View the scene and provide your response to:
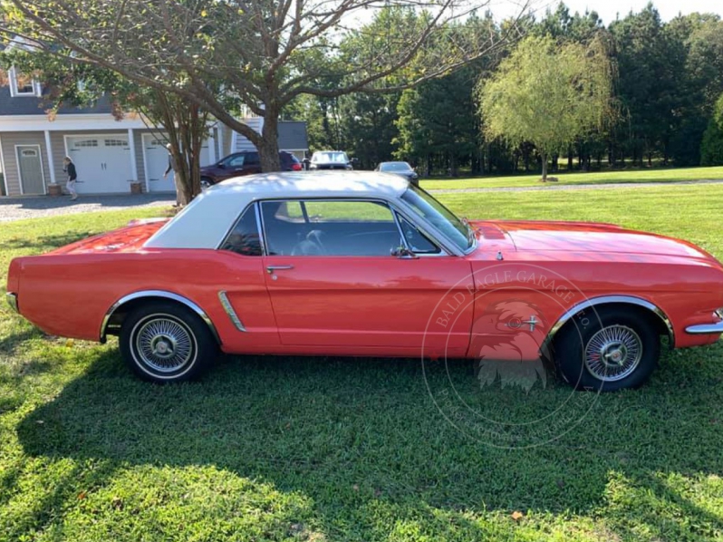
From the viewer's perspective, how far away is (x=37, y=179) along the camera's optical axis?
77.8ft

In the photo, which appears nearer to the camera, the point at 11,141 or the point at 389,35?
the point at 389,35

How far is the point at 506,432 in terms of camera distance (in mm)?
3424

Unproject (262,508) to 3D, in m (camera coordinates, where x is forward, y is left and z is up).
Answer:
(2.82, 0.51, -1.21)

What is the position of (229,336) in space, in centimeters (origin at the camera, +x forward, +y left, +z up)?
(406, 97, -48)

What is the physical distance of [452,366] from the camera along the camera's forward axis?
435cm

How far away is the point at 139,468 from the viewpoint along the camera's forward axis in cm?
318

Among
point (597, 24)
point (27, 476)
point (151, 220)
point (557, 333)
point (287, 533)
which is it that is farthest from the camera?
point (597, 24)

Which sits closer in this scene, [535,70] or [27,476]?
[27,476]

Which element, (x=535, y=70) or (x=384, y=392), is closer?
(x=384, y=392)

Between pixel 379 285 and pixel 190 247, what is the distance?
1.45 meters

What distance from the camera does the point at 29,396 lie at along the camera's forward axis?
4071 millimetres

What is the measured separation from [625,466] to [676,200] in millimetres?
13463

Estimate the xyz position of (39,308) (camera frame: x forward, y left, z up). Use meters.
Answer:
(4.17, 2.43, -0.28)

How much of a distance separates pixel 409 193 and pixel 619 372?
6.51ft

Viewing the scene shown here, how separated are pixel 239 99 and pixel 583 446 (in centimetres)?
849

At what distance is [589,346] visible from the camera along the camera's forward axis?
3.75 m

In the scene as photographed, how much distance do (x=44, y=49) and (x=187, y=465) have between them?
4.72 m

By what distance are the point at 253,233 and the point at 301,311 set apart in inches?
27.2

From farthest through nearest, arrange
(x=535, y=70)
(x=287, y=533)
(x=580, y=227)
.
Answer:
(x=535, y=70) > (x=580, y=227) > (x=287, y=533)

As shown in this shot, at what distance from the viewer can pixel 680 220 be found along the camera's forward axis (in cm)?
1063

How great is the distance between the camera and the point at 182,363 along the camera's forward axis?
4.17 metres

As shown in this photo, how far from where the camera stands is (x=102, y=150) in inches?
939
